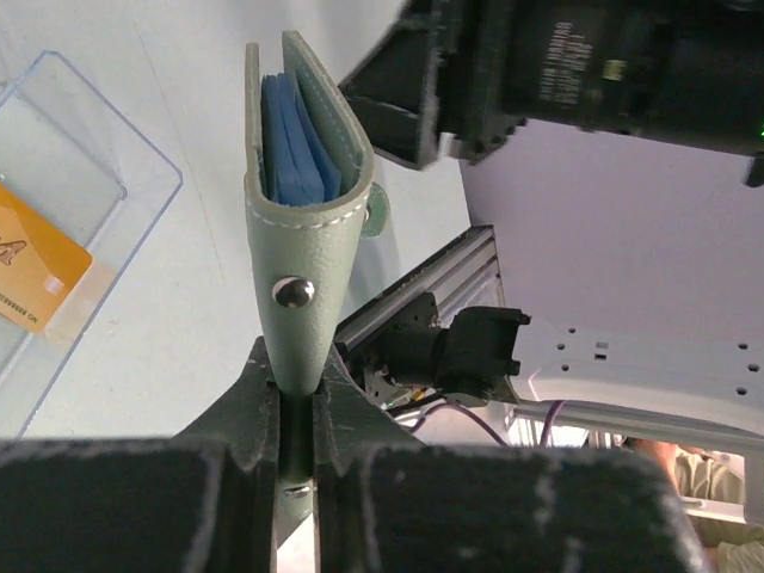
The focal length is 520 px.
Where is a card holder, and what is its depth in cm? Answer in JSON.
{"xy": [308, 178], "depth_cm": 8.9}
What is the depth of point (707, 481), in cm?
134.2
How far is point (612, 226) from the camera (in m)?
0.664
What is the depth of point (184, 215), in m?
0.375
